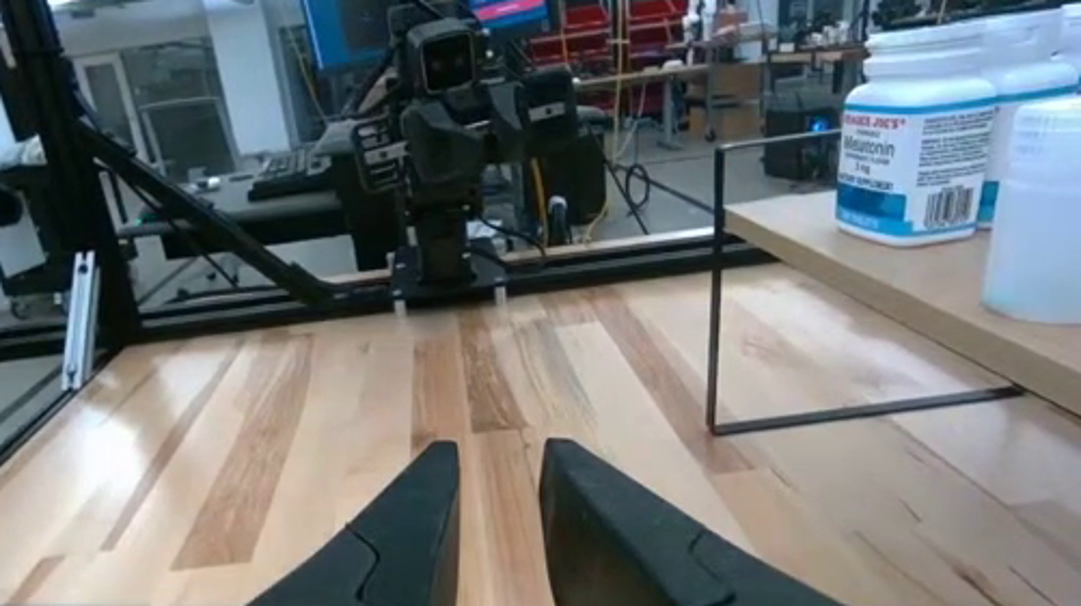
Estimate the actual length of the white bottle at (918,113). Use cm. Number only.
8.4

